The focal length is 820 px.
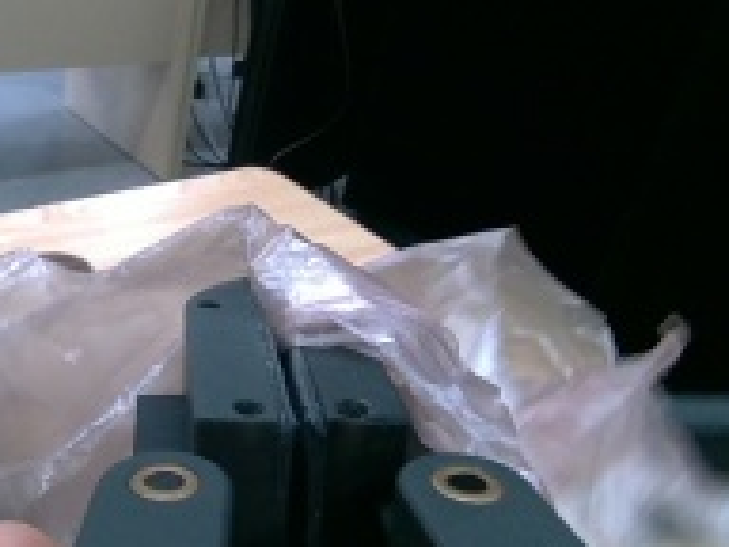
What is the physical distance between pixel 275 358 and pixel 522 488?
0.03 m

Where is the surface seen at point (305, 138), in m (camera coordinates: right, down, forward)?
(-0.117, -0.258, 1.602)

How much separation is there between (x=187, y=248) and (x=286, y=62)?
1.43 meters

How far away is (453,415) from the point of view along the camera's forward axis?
0.10 m

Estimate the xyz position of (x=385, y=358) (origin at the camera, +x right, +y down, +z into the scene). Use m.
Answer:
(0.002, 0.010, 0.098)

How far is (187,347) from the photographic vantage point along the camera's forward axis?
9.4cm

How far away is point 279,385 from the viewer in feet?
0.29

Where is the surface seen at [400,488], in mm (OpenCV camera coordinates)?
(3, 19, 74)

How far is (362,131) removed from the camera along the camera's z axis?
60.04 inches

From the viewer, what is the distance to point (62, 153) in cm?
215.9

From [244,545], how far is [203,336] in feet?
0.09

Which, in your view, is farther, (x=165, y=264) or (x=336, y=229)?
(x=336, y=229)

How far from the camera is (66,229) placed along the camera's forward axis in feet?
1.81

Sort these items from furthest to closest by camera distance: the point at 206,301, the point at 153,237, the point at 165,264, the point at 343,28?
the point at 343,28 → the point at 153,237 → the point at 165,264 → the point at 206,301

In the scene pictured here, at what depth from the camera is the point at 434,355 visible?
104 millimetres

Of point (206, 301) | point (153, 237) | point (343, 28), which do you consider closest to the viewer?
point (206, 301)

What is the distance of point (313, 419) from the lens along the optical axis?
8.4cm

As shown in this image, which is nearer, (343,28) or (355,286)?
(355,286)

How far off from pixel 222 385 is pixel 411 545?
0.03 meters

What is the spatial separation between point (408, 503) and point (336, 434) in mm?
11

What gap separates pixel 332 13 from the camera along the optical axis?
1492mm

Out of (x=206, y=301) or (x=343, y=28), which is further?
(x=343, y=28)

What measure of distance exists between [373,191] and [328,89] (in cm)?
21.2
